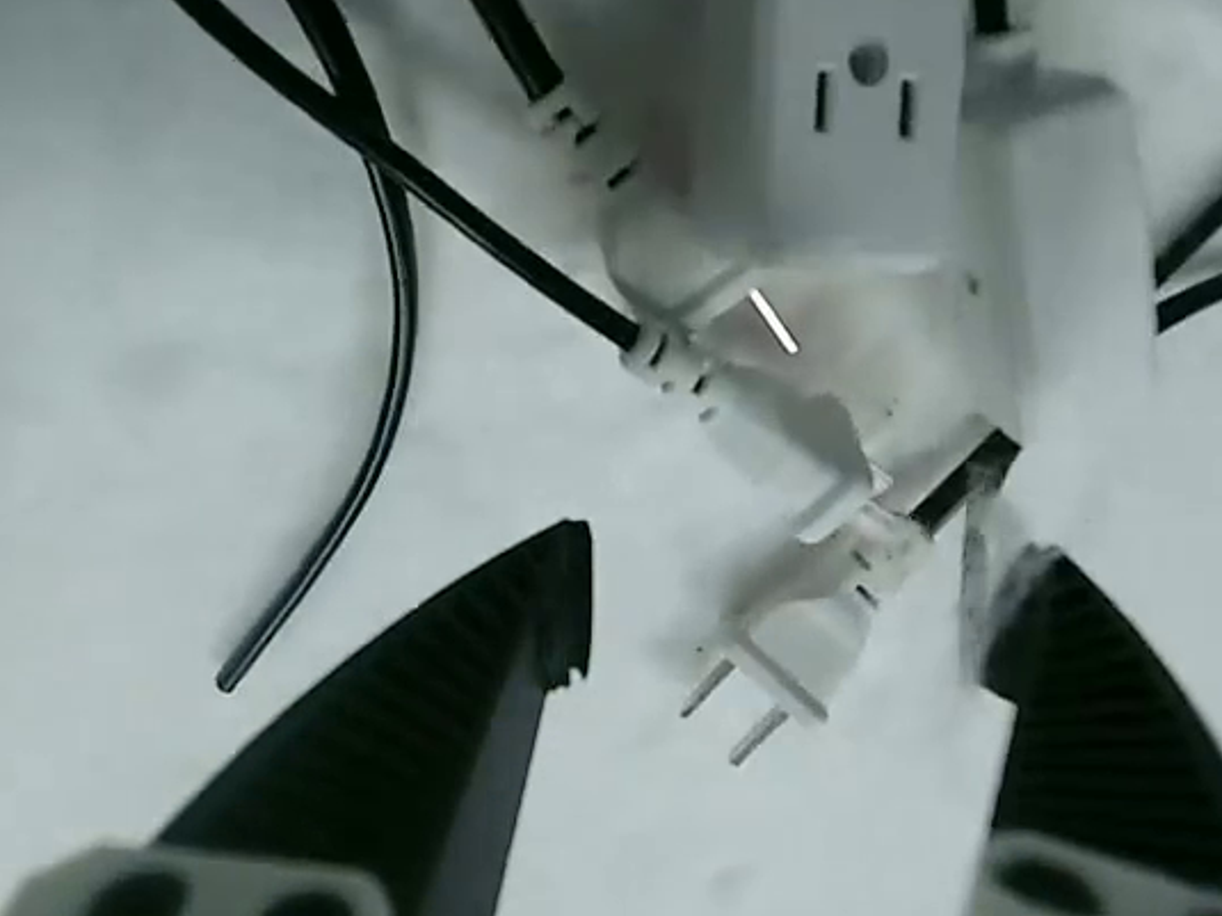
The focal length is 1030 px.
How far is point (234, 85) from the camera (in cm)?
13.2
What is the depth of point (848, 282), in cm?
16.0
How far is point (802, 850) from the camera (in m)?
0.213
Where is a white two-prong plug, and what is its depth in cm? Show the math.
Location: (798, 640)
Edge pixels: (757, 603), (855, 662)
Span in pixels = sqrt((855 - 757)**2 + (662 - 603)**2) = 114 px
True span ~ 1.9 cm
Distance from the camera = focal length * true span / span in pixels = 1030 * 1.9 / 114 = 17.2 cm
